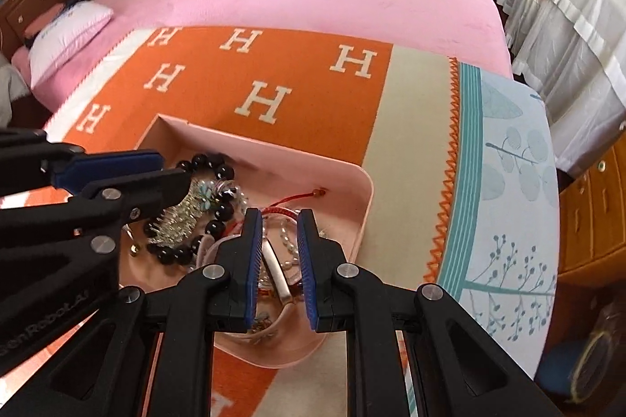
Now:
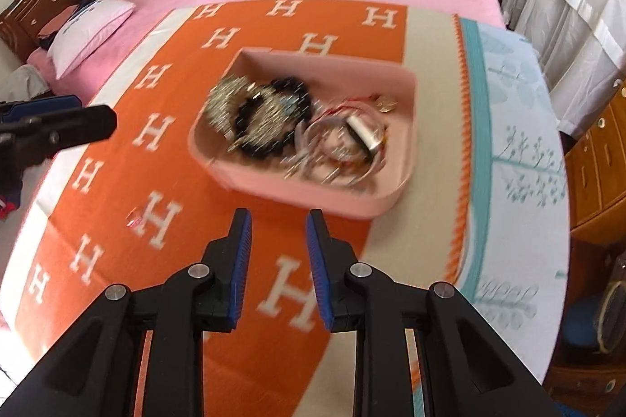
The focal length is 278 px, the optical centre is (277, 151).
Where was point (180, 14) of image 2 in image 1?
[137, 37]
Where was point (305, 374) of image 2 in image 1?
out of view
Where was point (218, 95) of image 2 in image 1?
hidden
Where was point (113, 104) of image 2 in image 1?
[59, 142]
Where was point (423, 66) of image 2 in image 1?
[398, 140]
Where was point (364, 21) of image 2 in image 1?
[333, 66]
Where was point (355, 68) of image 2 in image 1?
[291, 158]
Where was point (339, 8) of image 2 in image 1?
[305, 44]
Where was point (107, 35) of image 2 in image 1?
[84, 43]
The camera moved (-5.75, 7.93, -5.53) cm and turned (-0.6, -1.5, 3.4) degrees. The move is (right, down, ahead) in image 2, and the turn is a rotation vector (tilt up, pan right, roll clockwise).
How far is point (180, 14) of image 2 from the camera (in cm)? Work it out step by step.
In image 1: (137, 37)
Lens distortion: too large to triangulate
Depth by eye ≈ 47.9 cm
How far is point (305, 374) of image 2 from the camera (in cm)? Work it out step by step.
In image 1: out of view, so can't triangulate
Depth by eye ≈ 15.1 cm
